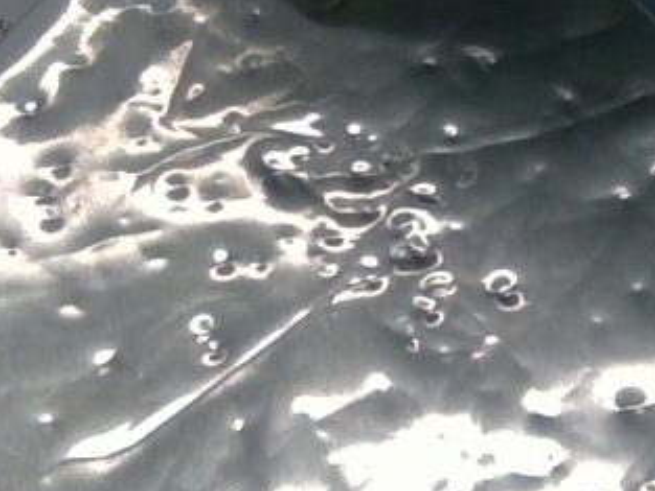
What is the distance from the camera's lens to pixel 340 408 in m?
0.07

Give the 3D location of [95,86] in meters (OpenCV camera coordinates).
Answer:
(-0.024, -0.016, 0.085)

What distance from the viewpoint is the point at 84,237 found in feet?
0.26

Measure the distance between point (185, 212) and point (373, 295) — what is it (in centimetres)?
2.0

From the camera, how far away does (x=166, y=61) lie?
0.09 m

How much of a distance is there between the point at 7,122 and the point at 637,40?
68mm

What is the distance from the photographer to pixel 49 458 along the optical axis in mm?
70

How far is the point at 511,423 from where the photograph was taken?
74 mm

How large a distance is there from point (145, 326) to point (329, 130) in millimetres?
27

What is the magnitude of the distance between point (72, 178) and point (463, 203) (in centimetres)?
3.9

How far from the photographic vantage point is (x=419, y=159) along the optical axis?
0.275ft

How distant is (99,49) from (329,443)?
0.05 meters

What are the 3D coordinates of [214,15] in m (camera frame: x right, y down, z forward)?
(-0.012, -0.025, 0.089)

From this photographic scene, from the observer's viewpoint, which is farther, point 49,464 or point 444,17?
point 444,17

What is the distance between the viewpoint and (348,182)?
8.2cm

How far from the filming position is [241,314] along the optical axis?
7.6 centimetres

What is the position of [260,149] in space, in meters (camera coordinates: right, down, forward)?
(-0.007, -0.010, 0.083)

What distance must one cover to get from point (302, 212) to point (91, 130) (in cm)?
2.3

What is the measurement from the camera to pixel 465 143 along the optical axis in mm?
85

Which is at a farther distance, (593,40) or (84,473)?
(593,40)
